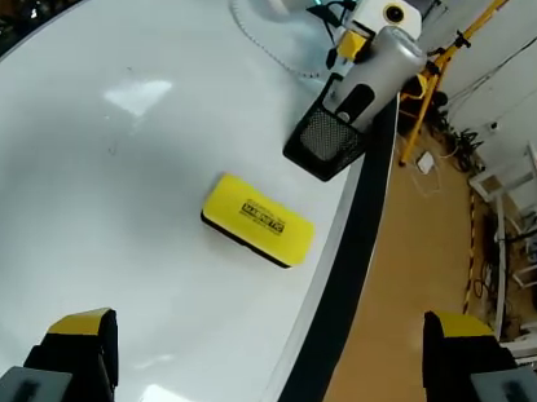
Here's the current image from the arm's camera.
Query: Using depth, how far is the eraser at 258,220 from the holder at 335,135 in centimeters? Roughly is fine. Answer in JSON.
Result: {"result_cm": 12}
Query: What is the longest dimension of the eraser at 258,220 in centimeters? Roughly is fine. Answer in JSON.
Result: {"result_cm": 11}
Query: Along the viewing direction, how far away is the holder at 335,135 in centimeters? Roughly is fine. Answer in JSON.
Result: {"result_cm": 28}
